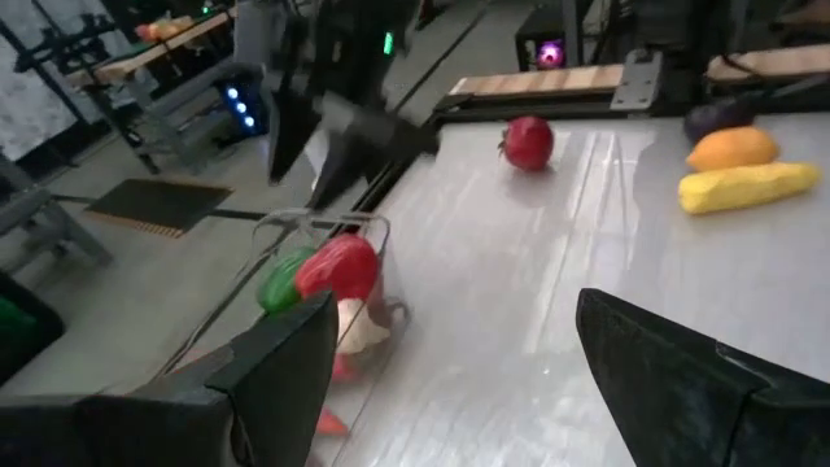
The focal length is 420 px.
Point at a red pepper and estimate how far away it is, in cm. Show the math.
Position in the image: (341, 270)
Edge pixels: (304, 264), (379, 269)
Span in the image = sqrt((379 - 304)^2 + (269 - 264)^2) = 75 px
True span: about 7.1 cm
Distance = focal length * true span / span in the image = 420 * 7.1 / 75 = 39.8 cm
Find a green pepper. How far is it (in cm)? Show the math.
Position in the image: (278, 296)
Edge pixels: (266, 311), (313, 249)
Span in the image = sqrt((313 - 266)^2 + (311 - 249)^2) = 78 px
True span: about 7.6 cm
Distance = focal length * true span / span in the image = 420 * 7.6 / 78 = 40.9 cm
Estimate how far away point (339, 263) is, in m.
0.377
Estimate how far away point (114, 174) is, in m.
3.998
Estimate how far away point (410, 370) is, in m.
0.385
